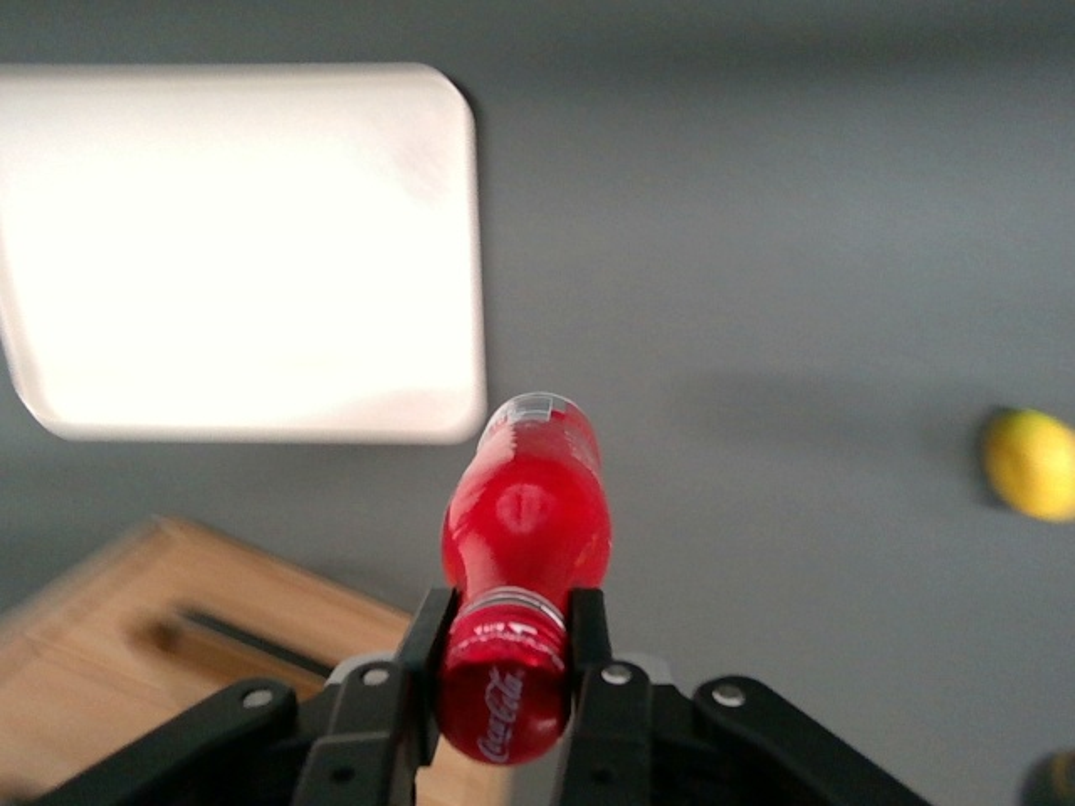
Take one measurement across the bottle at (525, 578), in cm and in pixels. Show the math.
Real size ≈ 4.2 cm
Opposite edges: (446, 576), (602, 580)
Size in the image = sqrt((602 - 446)^2 + (580 - 576)^2) = 156 px
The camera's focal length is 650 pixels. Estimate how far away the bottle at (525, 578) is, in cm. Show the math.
Distance = focal length * real size / size in the image = 650 * 4.2 / 156 = 17.5 cm
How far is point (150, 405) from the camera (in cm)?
51.6
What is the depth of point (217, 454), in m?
0.527
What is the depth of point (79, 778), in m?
0.085
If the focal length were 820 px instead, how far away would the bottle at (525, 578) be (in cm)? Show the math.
Distance = focal length * real size / size in the image = 820 * 4.2 / 156 = 22.1 cm
